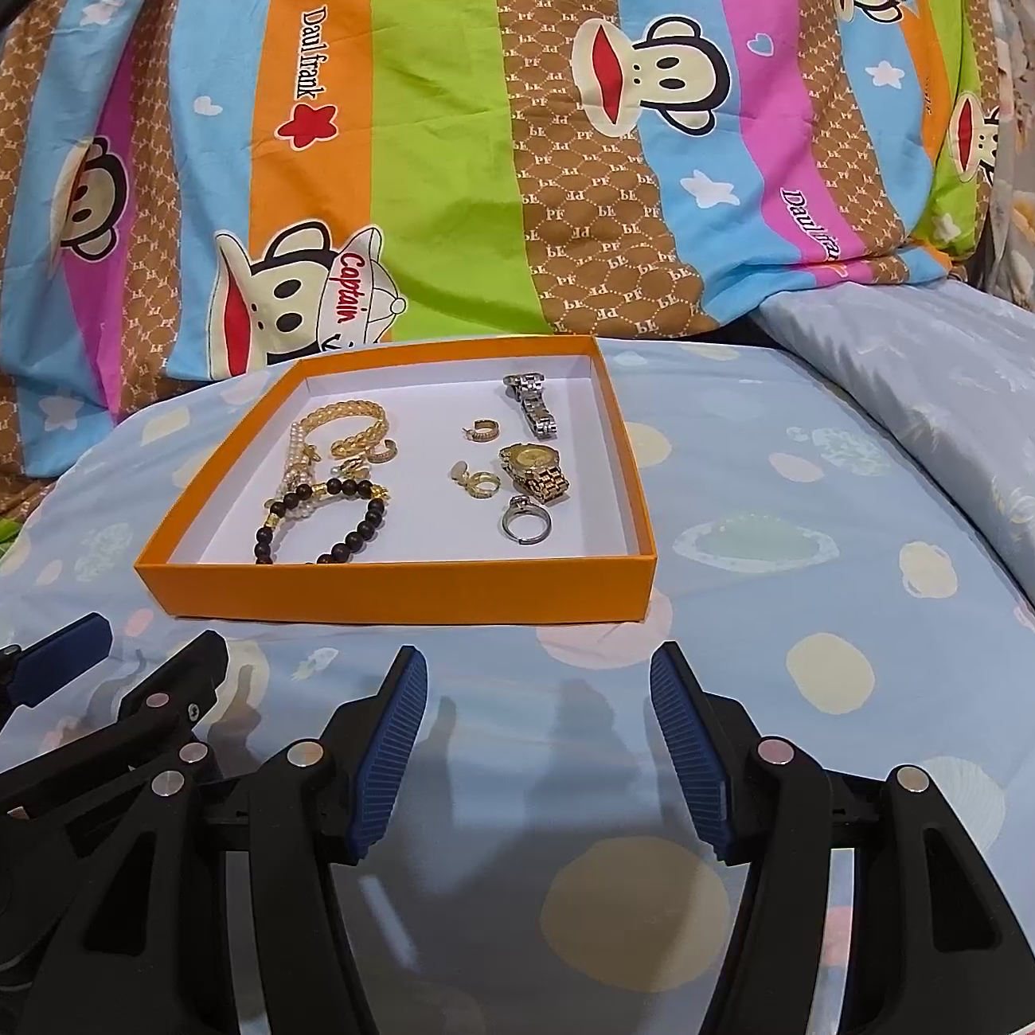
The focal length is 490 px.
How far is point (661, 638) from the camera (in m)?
0.163
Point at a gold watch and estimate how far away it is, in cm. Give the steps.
Pixel: (533, 469)
Opposite edges: (513, 479), (559, 463)
Size in pixels = sqrt((559 - 513)^2 + (479 - 463)^2) = 49 px
Actual size ≈ 2.2 cm
Depth = focal length * actual size / size in pixels = 490 * 2.2 / 49 = 22.0 cm
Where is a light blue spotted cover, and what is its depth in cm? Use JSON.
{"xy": [541, 889], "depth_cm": 10.4}
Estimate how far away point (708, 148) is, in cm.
40.5
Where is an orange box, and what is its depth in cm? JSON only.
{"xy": [453, 569], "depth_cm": 15.1}
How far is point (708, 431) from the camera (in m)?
0.261
